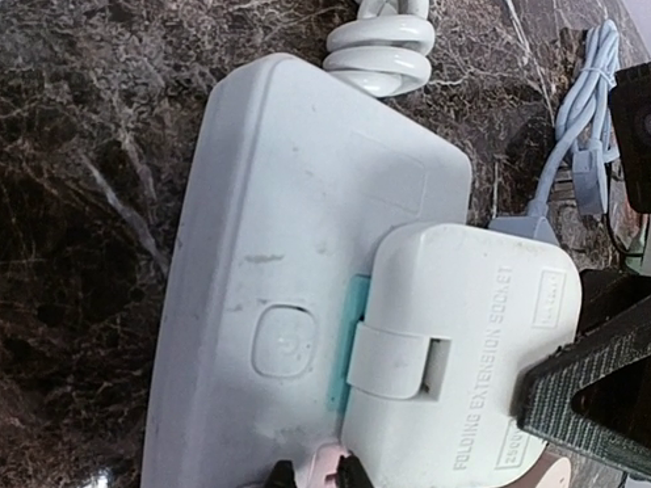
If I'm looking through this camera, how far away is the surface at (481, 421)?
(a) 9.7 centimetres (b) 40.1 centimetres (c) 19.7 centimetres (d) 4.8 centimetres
a
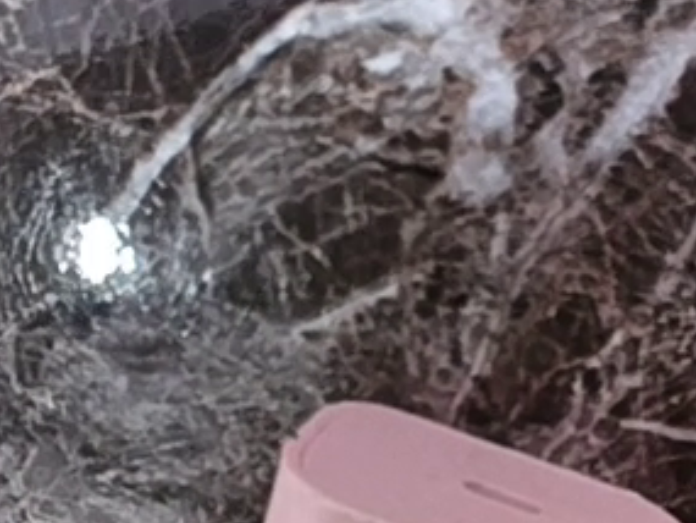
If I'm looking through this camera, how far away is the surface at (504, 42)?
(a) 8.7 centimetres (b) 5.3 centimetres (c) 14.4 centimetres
a
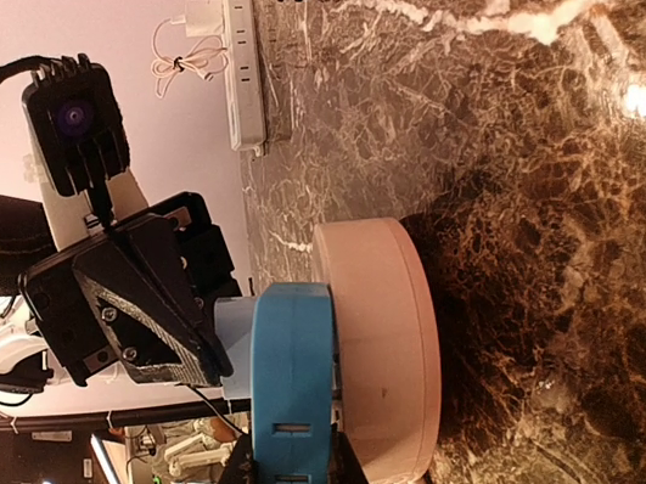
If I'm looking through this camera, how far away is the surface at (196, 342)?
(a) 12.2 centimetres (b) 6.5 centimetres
a
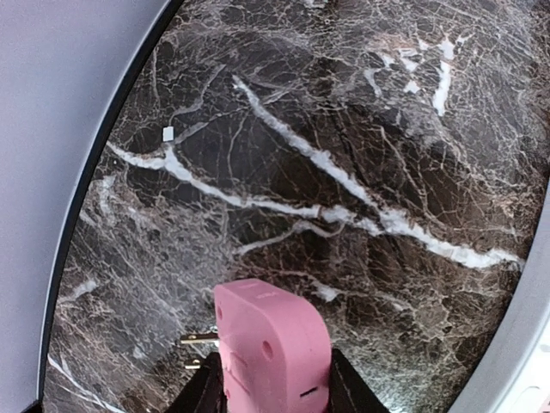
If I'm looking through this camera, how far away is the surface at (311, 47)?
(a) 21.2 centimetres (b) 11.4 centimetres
b
